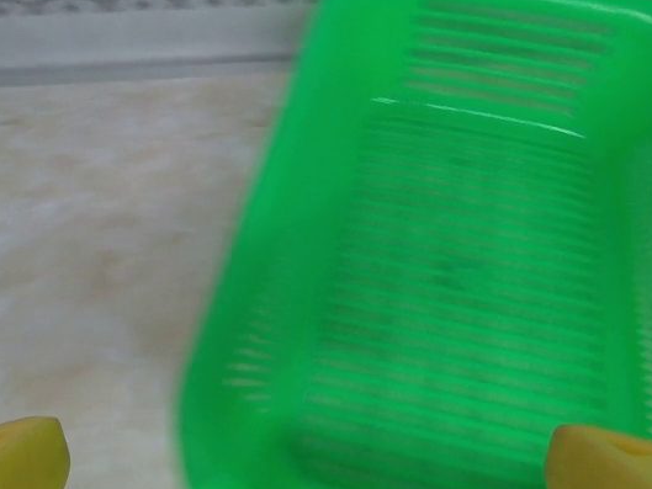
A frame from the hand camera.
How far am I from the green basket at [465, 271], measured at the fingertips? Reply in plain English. The distance separating the green basket at [465, 271] from the fingertips is 25.6cm.
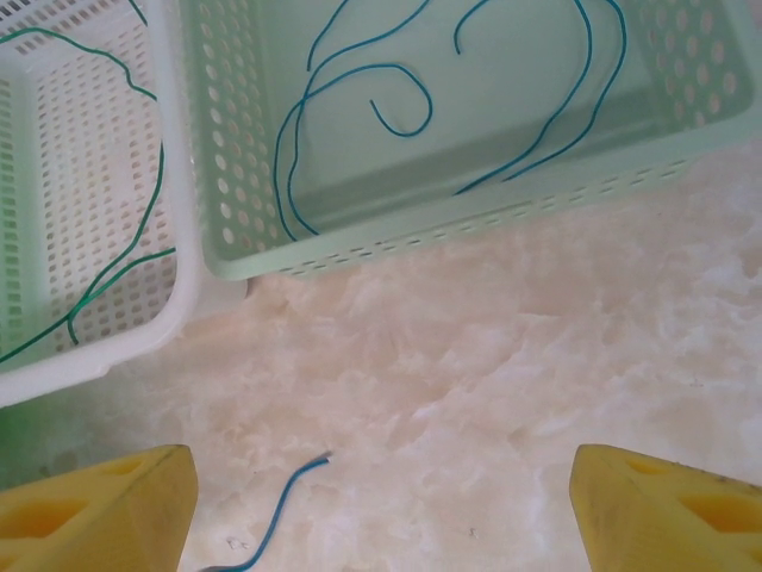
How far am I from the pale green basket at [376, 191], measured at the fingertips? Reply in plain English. The distance separating the pale green basket at [376, 191] from the fingertips is 23.3cm.
